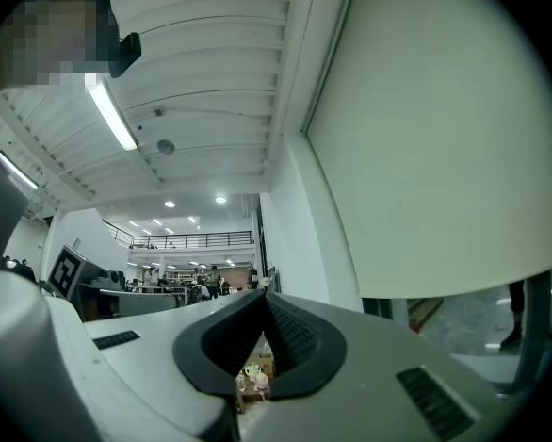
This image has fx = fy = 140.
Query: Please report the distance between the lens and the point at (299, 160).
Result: The depth is 112 centimeters.
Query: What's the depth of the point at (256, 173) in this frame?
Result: About 218 centimeters.
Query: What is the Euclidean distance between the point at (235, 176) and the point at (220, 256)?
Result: Around 250 centimeters, point to point.
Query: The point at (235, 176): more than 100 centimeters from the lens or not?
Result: yep
